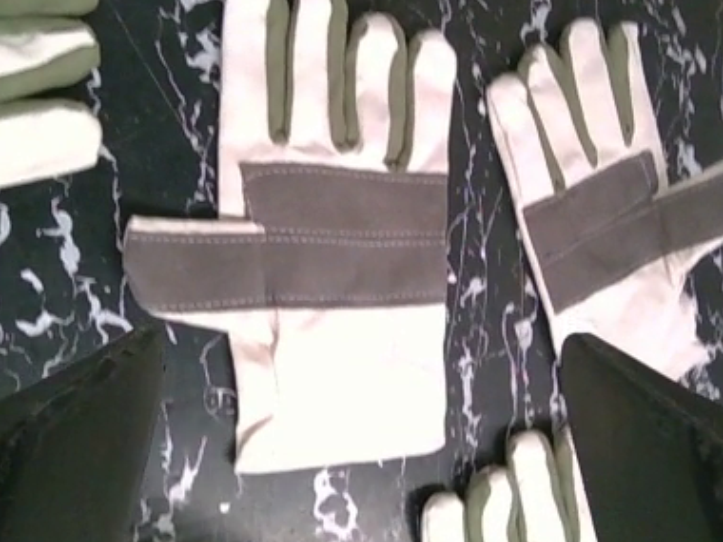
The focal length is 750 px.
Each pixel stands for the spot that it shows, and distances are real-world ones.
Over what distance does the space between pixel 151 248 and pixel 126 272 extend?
1.6 cm

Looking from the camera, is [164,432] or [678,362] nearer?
[164,432]

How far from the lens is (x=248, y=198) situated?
378 mm

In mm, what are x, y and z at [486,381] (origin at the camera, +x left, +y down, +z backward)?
(-77, 68, -462)

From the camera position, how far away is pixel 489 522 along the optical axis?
452 mm

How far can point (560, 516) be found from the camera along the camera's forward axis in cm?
47.2

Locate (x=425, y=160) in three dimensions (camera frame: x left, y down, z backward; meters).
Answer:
(-0.036, -0.063, -0.427)

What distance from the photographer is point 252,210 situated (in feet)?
1.242

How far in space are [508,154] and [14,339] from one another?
29.3cm

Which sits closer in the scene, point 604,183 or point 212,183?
point 212,183

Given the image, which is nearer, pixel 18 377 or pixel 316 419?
pixel 18 377

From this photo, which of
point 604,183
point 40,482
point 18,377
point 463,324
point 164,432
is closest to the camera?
point 40,482

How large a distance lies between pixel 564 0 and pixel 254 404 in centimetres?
32.3

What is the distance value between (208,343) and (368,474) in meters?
0.122

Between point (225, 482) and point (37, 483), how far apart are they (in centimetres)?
30.7

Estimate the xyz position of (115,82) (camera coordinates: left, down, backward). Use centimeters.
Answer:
(11.9, -9.1, -35.7)

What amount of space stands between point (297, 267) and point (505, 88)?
172 mm

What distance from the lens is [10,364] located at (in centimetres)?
34.0

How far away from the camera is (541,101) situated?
1.528 ft

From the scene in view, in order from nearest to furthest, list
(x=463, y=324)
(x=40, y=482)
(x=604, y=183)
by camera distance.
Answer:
(x=40, y=482), (x=463, y=324), (x=604, y=183)

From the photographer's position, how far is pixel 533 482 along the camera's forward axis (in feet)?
1.518

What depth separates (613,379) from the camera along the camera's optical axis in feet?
0.391

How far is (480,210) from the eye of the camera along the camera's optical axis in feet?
1.496
